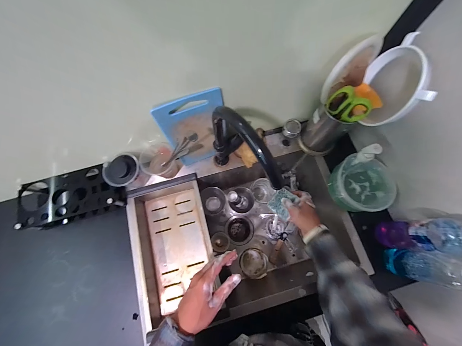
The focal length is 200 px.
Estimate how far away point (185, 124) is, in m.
0.49
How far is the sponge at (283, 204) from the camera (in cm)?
56.6
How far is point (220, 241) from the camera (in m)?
0.69
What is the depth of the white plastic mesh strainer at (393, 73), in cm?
40.2
